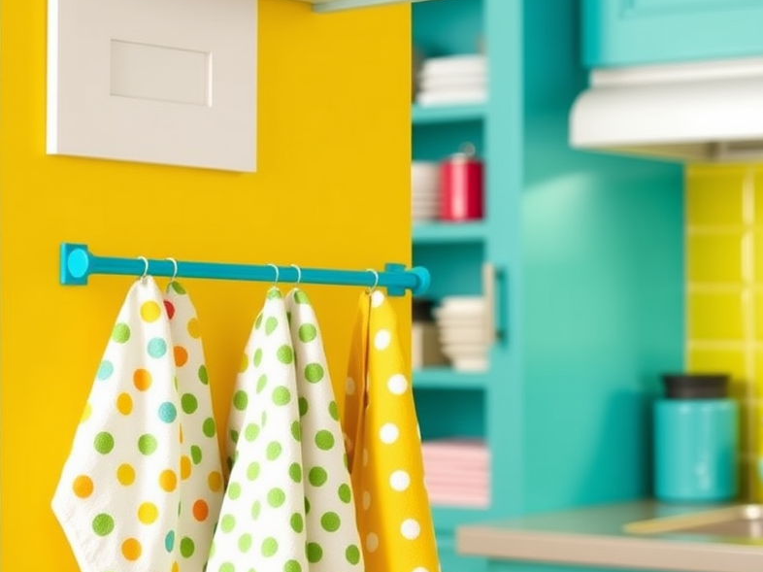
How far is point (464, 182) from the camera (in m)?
3.383
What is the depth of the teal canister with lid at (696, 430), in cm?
344.7
